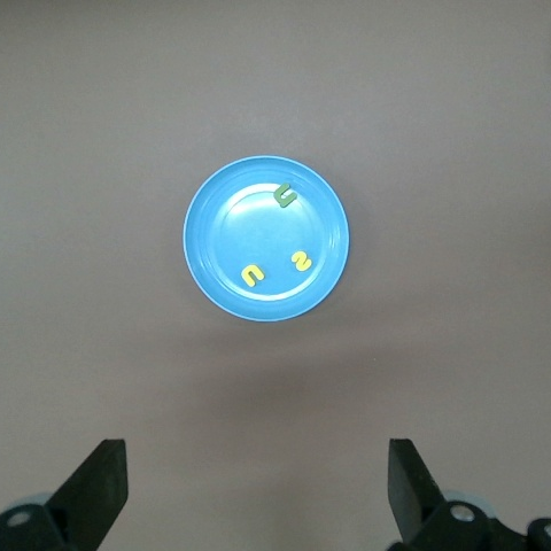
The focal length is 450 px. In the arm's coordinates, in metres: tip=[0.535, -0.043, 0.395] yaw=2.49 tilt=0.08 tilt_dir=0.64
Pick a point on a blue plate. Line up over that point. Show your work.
Blue plate: at (266, 235)
Where the gripper would land: (286, 277)
Error right in the image: about -0.023 m
Error up in the image: about 0.052 m
Image right, in the arm's axes = (cos(yaw), sin(yaw)) = (cos(2.49), sin(2.49)) = (-0.795, 0.606)
Image up, in the arm's axes = (-sin(yaw), cos(yaw)) = (-0.606, -0.795)
Move = error right * image right + error up * image up = -0.023 * (-0.795, 0.606) + 0.052 * (-0.606, -0.795) = (-0.013, -0.055) m
Target = tip + move = (0.535, -0.043) + (-0.013, -0.055) = (0.522, -0.098) m
Distance to move = sqrt((-0.013)^2 + (-0.055)^2) = 0.057 m
Lined up already (within 0.02 m)? 0.057 >= 0.02, so no
